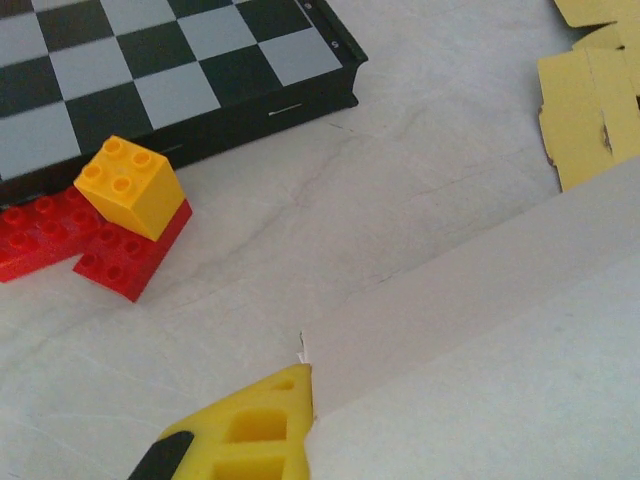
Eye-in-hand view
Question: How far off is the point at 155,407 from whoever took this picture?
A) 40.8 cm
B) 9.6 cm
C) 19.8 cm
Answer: C

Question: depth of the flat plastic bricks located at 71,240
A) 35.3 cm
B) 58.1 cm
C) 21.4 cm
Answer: C

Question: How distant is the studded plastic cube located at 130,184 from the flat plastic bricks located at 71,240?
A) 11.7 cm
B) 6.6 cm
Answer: B

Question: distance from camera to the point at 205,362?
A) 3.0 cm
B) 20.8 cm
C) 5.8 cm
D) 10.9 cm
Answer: B

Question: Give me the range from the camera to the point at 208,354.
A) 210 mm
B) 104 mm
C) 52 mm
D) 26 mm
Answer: A

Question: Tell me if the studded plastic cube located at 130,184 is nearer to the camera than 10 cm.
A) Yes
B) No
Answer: B

